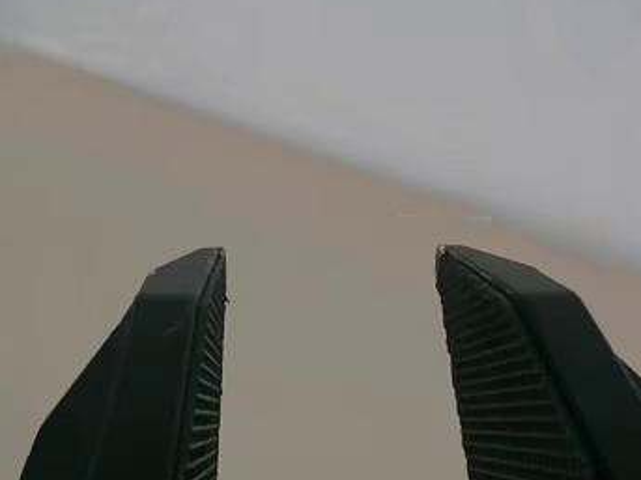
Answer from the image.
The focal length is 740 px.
(1) Who's farther from the camera here, point (522, 269) or point (182, 445)?
Solution: point (522, 269)
(2) Estimate the distance from the camera to point (612, 378). [cm] Number only.
Solution: 7.0
(3) Could you estimate how far point (526, 322) is from the camera? [cm] Number only.
Solution: 7.7
(4) how about point (99, 389), is it farther than 10 centimetres from the camera
True or false?
Solution: False.
(5) How far is point (612, 378) to point (146, 299)? [cm] Number only.
Solution: 4.5
(6) I'd like the distance from the camera to point (146, 299). [cm] Number only.
Solution: 7.6
